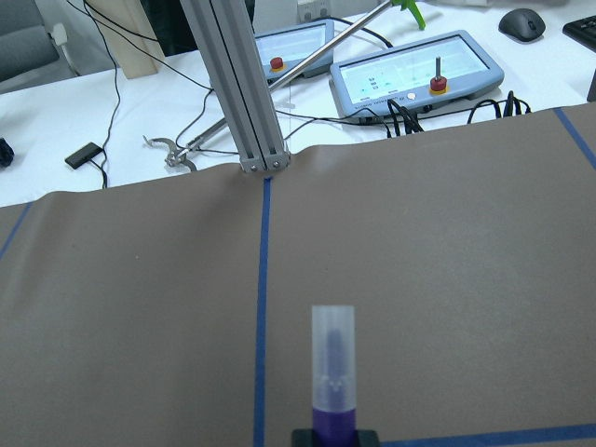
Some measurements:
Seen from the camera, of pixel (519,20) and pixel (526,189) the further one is pixel (519,20).
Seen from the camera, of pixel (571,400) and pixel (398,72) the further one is pixel (398,72).
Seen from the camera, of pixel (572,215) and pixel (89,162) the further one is pixel (89,162).
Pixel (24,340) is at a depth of fifty centimetres.
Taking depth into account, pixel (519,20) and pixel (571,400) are eighty-three centimetres apart.
